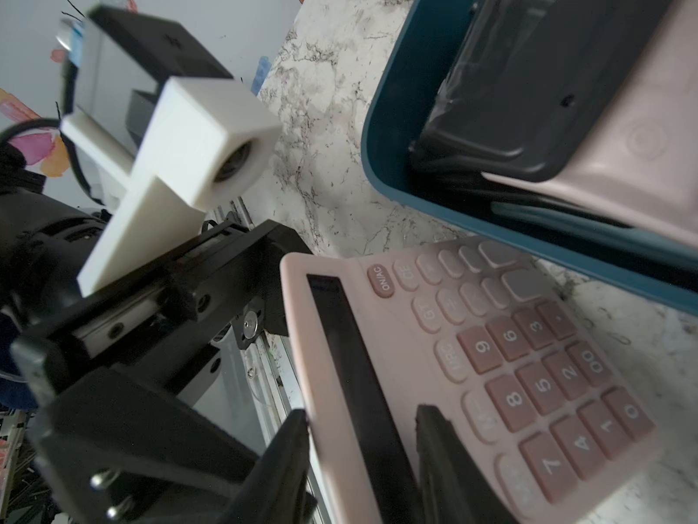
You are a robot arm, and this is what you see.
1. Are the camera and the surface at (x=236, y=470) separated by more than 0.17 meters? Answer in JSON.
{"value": false}
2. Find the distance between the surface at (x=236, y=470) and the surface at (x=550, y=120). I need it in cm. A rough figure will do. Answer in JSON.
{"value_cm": 15}
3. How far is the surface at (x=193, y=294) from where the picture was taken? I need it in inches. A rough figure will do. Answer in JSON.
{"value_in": 5}
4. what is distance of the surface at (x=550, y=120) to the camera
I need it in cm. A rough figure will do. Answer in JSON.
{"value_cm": 10}
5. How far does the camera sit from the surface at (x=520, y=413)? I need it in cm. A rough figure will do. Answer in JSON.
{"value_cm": 11}
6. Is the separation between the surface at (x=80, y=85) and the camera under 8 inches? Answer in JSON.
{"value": true}
